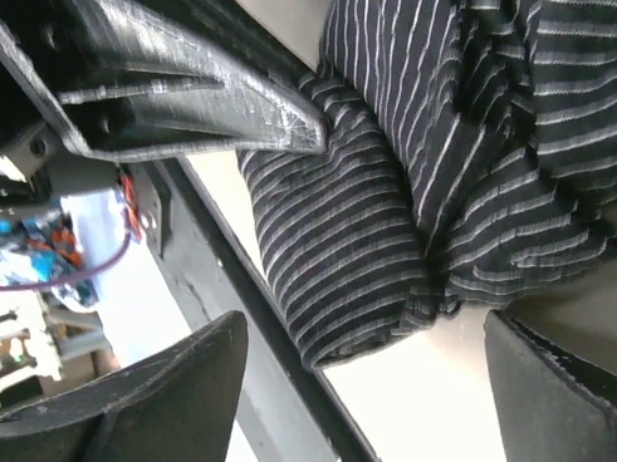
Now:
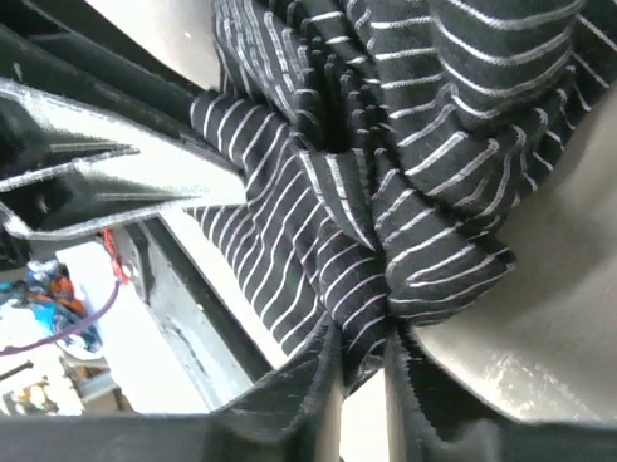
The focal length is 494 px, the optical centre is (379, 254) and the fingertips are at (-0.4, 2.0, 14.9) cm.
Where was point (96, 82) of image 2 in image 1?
[193, 7]
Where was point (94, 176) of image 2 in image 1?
[165, 103]
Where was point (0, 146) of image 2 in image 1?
[75, 58]
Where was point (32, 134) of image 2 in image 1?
[111, 51]
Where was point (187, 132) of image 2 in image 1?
[276, 74]
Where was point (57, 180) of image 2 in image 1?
[123, 102]
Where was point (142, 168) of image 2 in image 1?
[220, 101]
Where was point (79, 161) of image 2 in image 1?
[158, 83]
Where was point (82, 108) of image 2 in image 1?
[178, 29]
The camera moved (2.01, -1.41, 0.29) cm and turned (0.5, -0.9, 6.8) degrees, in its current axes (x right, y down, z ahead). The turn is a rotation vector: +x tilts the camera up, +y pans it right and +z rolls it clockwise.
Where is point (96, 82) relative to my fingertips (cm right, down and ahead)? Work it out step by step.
In image 1: (193, 7)
Lens distortion: small
With the camera's turn undone = (193, 7) rotated by (-0.5, 0.9, -6.8) degrees = (175, 37)
Shift in x = 175 - 96 = 79 px
Pixels from centre = 175 - 379 = -204 px
Depth = (focal length × move right - pixels from centre × move ahead) / shift = (494 × 2.01 - (-204) × 0.29) / 79 = (992.94 - (-59.16)) / 79 = 1052.1 / 79 = 13.3 cm
Right of the camera = (x - centre x) × depth / focal length = (96 - 379) × 13.3 / 494 = -7.6 cm
Down from the camera = (y - centre y) × depth / focal length = (82 - 254) × 13.3 / 494 = -4.6 cm
From the fingertips = (right, down, depth) - fingertips = (-7.6, -4.6, 13.3) - (-0.4, 2.0, 14.9) = (-7.2, -6.6, -1.6) cm
Between the fingers? no
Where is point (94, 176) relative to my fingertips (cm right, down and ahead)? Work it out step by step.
In image 1: (165, 103)
Lens distortion: small
With the camera's turn undone = (165, 103) rotated by (-0.5, 0.9, -6.8) degrees = (159, 134)
Shift in x = 159 - 94 = 65 px
Pixels from centre = 159 - 379 = -220 px
Depth = (focal length × move right - pixels from centre × move ahead) / shift = (494 × 2.01 - (-220) × 0.29) / 65 = (992.94 - (-63.8)) / 65 = 1056.74 / 65 = 16.3 cm
Right of the camera = (x - centre x) × depth / focal length = (94 - 379) × 16.3 / 494 = -9.4 cm
Down from the camera = (y - centre y) × depth / focal length = (176 - 254) × 16.3 / 494 = -2.6 cm
From the fingertips = (right, down, depth) - fingertips = (-9.4, -2.6, 16.3) - (-0.4, 2.0, 14.9) = (-9.0, -4.6, 1.4) cm
Between the fingers? no
